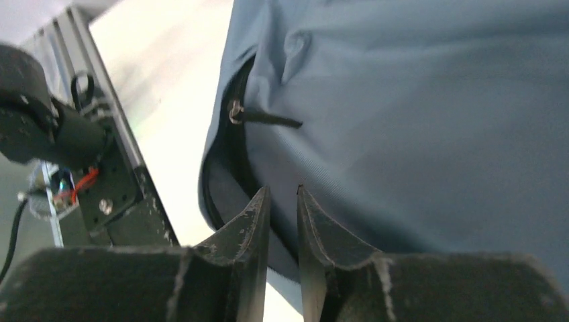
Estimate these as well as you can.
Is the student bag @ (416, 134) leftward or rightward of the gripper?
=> right
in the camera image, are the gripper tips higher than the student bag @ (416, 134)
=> no
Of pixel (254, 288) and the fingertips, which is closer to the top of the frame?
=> the fingertips
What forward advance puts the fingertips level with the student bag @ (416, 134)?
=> 5.2 centimetres
